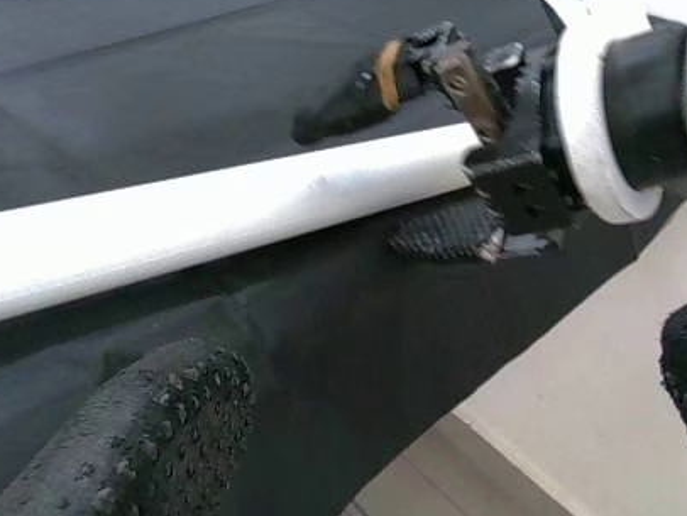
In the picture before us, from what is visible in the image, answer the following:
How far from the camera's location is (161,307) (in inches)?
10.04

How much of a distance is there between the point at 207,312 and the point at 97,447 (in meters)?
0.190

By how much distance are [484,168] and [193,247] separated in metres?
0.110

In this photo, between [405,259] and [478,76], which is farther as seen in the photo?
[405,259]

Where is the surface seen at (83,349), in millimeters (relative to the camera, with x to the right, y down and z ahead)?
(-83, 30, 229)

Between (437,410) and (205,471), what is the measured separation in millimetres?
233

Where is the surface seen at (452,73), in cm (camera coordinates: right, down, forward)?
(3.3, -5.5, 20.5)

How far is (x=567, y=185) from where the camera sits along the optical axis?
0.207m

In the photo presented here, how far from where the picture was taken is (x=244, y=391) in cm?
10.1

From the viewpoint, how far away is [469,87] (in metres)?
0.207

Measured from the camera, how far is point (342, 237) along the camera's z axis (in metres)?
0.287

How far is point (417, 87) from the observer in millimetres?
223

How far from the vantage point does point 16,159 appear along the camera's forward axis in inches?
14.41

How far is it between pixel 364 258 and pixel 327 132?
5.8 cm

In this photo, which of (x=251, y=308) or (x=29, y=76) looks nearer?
(x=251, y=308)

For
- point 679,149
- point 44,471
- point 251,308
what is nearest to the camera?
point 44,471

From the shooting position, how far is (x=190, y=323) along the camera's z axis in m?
0.253
